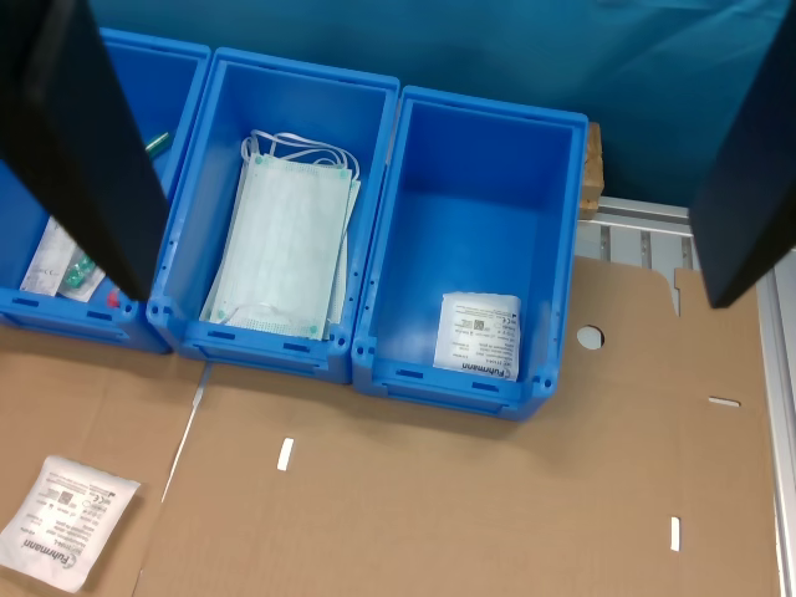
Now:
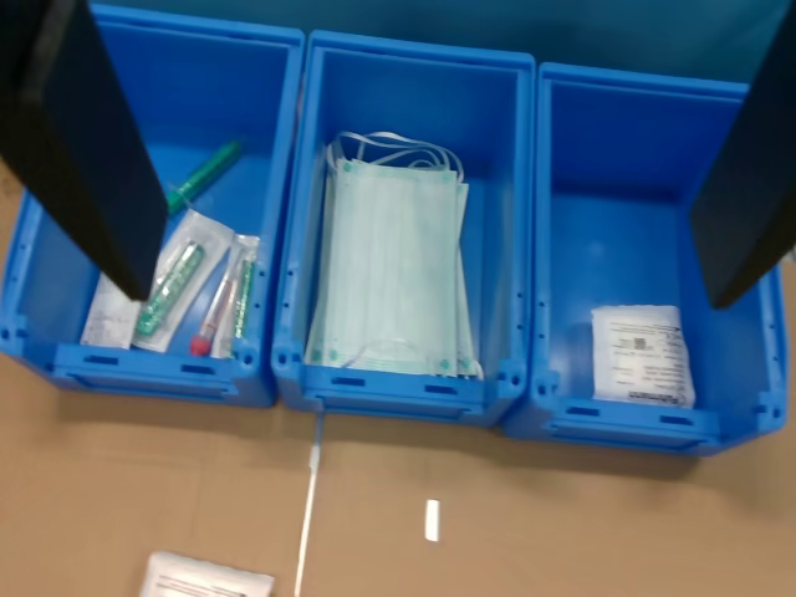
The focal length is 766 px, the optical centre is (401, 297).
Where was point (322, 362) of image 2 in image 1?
[209, 319]
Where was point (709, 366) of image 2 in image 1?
[529, 347]
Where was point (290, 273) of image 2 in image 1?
[171, 242]
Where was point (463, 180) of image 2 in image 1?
[357, 178]
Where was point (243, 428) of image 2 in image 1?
[143, 368]
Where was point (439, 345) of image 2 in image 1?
[312, 313]
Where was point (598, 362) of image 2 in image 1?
[441, 337]
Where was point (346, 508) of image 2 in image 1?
[216, 438]
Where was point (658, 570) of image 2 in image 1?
[465, 510]
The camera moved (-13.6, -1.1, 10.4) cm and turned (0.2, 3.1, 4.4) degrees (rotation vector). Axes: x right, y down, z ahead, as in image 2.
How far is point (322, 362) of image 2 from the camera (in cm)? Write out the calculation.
In image 1: (209, 319)
Lens distortion: small
With the camera's turn undone = (209, 319) rotated by (-0.2, -3.1, -4.4) degrees = (167, 339)
Shift in x = 167 − 322 = -155 px
Pixels from centre = 167 − 401 = -234 px
Depth = (focal length × move right − pixels from centre × move ahead) / shift = (766 × (-13.6) − (-234) × 10.4) / (-155) = (-10417.6 − (-2433.6)) / (-155) = -7984 / (-155) = 51.5 cm
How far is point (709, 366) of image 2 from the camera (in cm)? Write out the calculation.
In image 1: (529, 347)
Lens distortion: small
With the camera's turn undone = (529, 347) rotated by (-0.2, -3.1, -4.4) degrees = (490, 341)
Shift in x = 490 − 709 = -219 px
Pixels from centre = 490 − 401 = 89 px
Depth = (focal length × move right − pixels from centre × move ahead) / shift = (766 × (-13.6) − 89 × 10.4) / (-219) = (-10417.6 − 925.6) / (-219) = -11343.2 / (-219) = 51.8 cm
